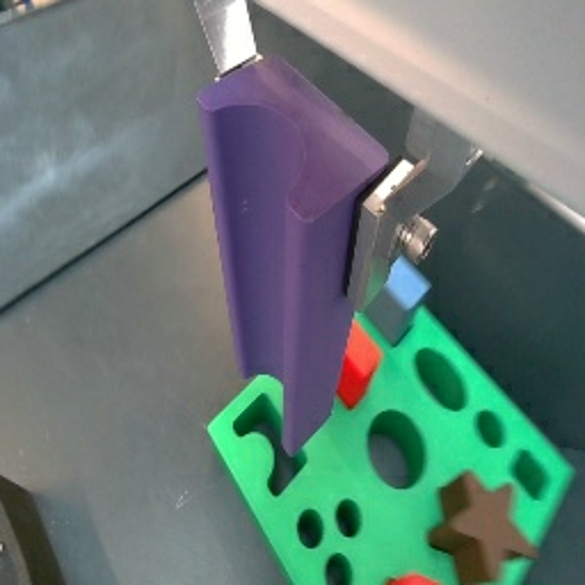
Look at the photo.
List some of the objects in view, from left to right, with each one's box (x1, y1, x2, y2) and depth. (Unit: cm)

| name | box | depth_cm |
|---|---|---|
| green shape sorting board | [208, 308, 571, 585] | 29.1 |
| red block | [338, 322, 382, 409] | 29.3 |
| blue block | [366, 256, 430, 345] | 32.5 |
| brown star block | [427, 471, 537, 585] | 23.9 |

